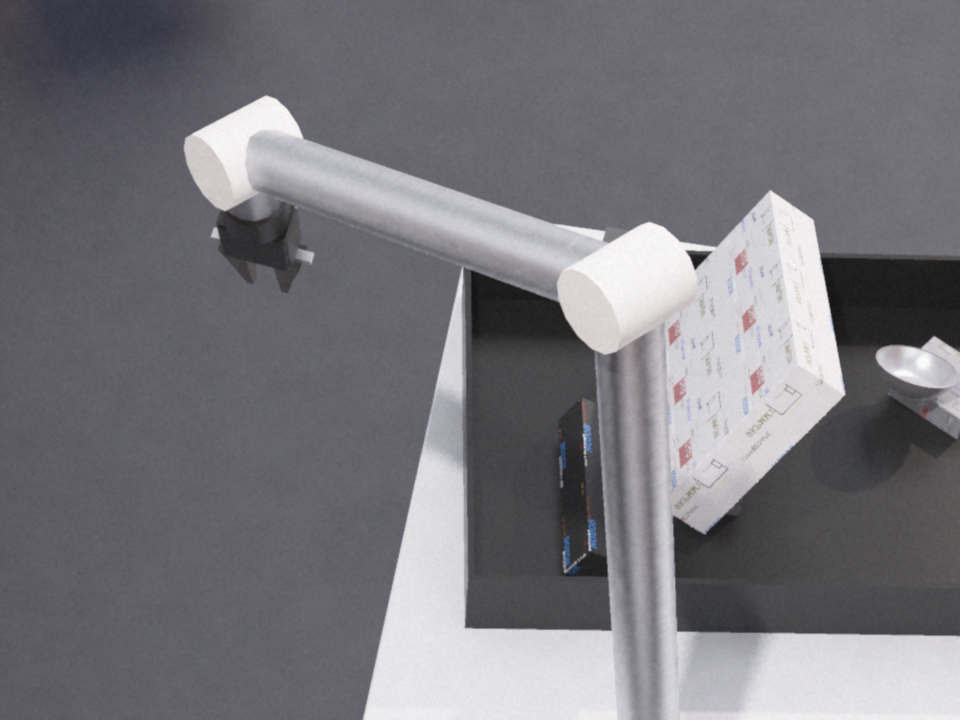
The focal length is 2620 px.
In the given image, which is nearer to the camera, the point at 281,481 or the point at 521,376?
the point at 521,376

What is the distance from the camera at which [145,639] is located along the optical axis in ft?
10.69

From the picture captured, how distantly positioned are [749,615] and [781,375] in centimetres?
23.9

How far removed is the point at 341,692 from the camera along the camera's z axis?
126.81 inches

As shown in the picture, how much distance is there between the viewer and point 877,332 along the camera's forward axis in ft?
8.55

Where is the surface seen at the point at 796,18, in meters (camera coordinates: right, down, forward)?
(0.490, -0.528, 4.054)

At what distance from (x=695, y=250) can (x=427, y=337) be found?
107.3 cm

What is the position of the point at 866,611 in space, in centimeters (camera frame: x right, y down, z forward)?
(34.6, 22.5, 234.4)

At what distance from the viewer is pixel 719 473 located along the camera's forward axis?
2.29 meters

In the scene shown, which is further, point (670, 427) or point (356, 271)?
point (356, 271)

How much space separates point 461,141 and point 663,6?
43.9 cm

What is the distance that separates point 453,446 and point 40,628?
0.96 m

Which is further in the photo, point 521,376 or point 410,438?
point 410,438

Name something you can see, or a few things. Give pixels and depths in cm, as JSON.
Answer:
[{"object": "bowl", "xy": [915, 372], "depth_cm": 252.9}]

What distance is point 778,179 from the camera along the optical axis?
150.64 inches

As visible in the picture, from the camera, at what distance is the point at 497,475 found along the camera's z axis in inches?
97.15

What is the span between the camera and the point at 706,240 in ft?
12.27

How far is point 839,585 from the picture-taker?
7.590 ft
